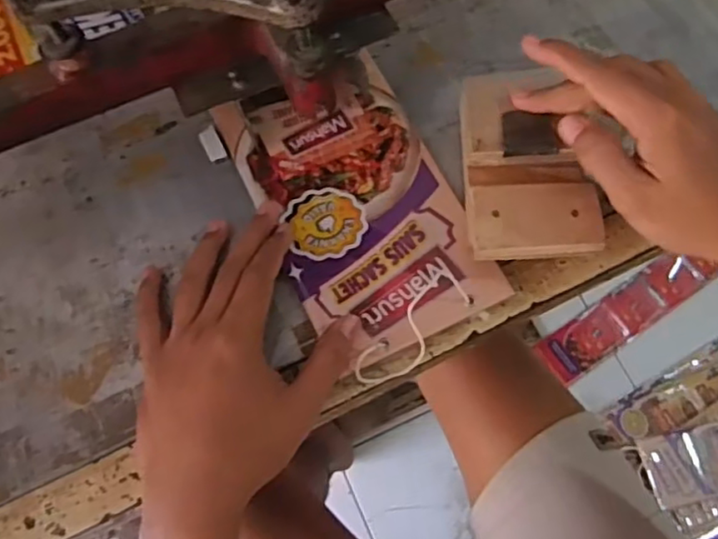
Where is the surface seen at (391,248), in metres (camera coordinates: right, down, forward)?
(0.022, -0.014, 0.422)

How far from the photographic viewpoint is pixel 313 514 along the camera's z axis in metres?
0.69

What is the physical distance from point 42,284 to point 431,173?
269mm

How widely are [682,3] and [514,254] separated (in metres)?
0.28

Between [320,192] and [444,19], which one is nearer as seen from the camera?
[320,192]

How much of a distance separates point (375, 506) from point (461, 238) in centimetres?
93.7

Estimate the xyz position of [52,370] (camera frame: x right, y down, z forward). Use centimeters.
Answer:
(-19.0, 6.3, 40.7)

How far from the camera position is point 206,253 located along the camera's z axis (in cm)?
42.0

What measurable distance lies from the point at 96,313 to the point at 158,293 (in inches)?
1.84

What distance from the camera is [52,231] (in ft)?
1.47

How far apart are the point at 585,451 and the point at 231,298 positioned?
13.99 inches

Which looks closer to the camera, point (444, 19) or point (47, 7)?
point (47, 7)

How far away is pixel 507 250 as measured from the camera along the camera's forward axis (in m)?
0.38

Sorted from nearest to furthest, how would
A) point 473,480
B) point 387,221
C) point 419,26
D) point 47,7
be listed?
point 47,7 < point 387,221 < point 419,26 < point 473,480

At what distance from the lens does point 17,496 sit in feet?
1.26

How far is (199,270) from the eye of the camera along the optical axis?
409 mm

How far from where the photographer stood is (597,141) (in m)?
0.34

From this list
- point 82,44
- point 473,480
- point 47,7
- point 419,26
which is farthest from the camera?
point 473,480

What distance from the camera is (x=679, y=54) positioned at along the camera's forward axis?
472mm

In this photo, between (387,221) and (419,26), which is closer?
(387,221)

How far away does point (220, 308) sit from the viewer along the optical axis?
0.38 m

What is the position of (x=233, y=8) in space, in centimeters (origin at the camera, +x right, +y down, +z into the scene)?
(-6.5, -13.5, 33.9)

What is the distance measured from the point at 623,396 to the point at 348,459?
0.57 meters
